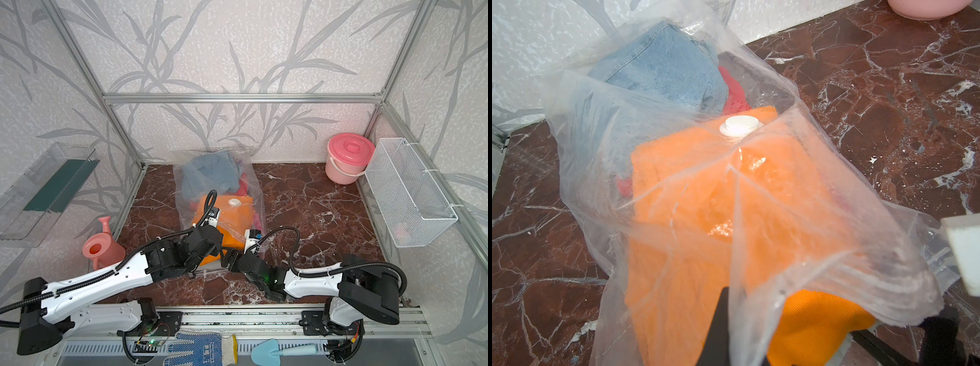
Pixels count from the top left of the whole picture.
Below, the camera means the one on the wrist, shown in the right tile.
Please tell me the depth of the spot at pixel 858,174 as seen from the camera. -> 32.8 centimeters.
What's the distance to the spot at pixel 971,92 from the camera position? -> 36.8 centimeters.
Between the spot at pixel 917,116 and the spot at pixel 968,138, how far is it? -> 7.4 centimeters.
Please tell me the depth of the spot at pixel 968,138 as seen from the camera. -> 33.2 centimeters.
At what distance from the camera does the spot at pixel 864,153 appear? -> 34.5 centimeters.
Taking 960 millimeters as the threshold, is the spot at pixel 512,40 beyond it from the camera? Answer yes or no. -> No.
